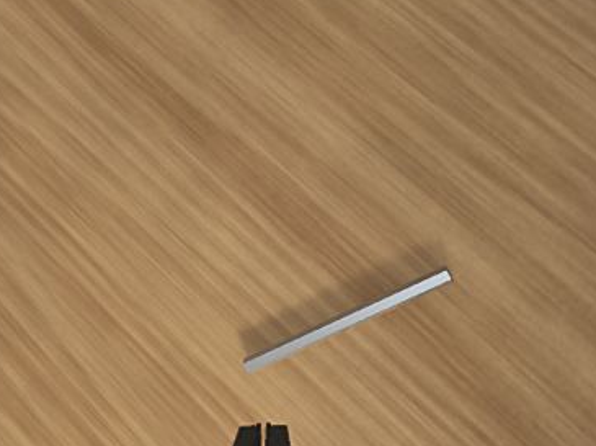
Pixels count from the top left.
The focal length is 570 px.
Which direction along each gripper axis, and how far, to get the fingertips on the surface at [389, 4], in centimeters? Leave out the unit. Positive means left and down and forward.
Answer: [-4.1, -9.2, 11.2]
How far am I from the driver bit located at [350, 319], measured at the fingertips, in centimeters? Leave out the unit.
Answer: 8.4
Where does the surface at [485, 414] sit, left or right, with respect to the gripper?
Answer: right
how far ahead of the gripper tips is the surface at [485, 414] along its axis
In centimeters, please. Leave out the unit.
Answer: 6.0
